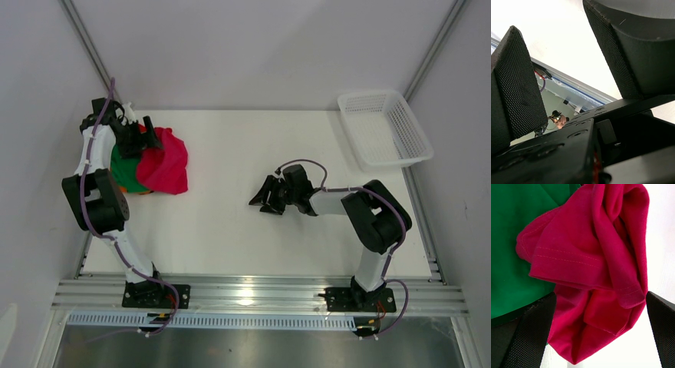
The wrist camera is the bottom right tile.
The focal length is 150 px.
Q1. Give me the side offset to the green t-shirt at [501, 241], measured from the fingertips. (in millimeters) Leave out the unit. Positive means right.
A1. -90

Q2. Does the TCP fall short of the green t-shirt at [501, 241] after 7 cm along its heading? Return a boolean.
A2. False

